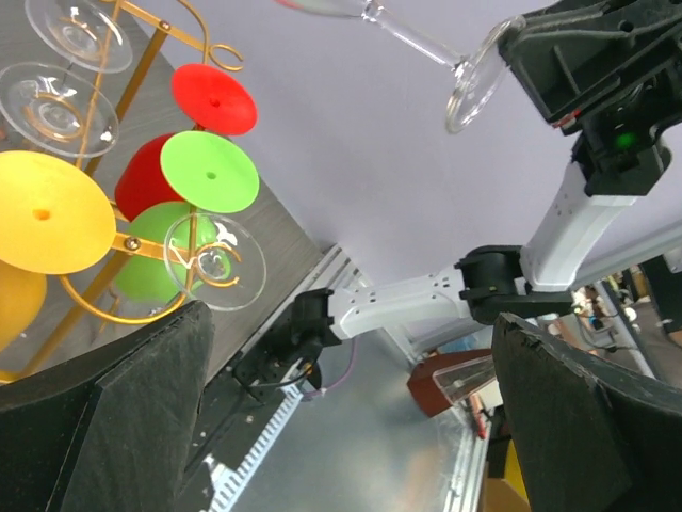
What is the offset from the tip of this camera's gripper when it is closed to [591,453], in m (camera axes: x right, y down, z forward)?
(0.042, 0.017, -0.068)

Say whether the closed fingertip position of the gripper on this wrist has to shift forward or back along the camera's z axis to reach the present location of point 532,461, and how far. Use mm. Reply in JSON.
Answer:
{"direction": "back", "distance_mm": 41}

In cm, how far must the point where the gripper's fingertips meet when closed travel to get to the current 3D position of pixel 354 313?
51.5

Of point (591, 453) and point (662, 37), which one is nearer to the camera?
point (591, 453)

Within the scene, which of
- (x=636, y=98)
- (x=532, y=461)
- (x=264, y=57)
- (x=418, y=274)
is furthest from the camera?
(x=418, y=274)

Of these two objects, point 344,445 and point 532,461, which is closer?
point 532,461

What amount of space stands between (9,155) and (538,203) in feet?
2.473

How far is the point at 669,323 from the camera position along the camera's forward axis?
80.1 cm

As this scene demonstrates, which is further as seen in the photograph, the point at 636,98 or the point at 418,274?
the point at 418,274

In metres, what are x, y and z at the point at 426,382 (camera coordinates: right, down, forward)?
(0.177, 0.259, 0.937)

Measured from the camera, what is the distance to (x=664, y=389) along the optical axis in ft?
0.252

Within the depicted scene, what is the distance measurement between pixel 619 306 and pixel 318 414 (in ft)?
2.231

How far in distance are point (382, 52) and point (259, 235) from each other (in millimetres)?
387

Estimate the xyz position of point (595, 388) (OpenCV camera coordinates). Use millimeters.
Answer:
(46, 24, 80)

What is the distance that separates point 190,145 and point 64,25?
0.113 metres

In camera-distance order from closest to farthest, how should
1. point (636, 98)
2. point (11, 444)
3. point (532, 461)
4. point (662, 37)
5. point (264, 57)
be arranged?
1. point (11, 444)
2. point (532, 461)
3. point (662, 37)
4. point (636, 98)
5. point (264, 57)

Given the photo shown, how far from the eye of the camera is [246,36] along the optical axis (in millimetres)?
865

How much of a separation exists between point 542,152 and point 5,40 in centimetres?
83.1

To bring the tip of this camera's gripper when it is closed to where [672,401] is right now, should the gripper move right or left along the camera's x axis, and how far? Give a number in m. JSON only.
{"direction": "right", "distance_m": 0.048}

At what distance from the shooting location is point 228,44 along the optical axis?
88.5 centimetres

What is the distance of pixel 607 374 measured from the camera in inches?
3.38

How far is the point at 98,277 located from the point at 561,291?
50.9 cm

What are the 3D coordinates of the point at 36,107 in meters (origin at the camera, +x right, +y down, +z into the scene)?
(-0.185, -0.090, 0.287)

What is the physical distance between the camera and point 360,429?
815mm

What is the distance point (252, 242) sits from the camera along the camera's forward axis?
34.4 cm

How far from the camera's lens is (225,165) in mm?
365

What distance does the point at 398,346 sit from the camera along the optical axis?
100.4cm
